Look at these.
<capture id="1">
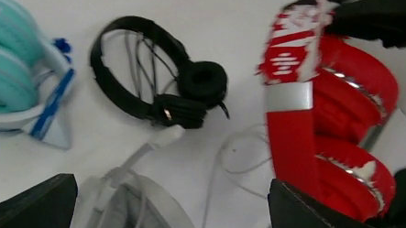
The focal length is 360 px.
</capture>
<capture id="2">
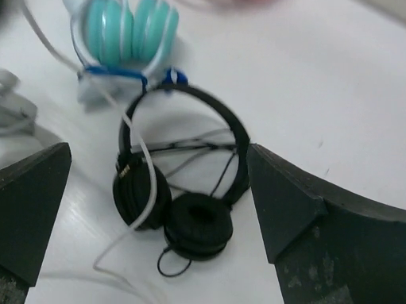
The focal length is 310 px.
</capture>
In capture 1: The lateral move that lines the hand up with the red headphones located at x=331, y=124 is 10 centimetres to the right.
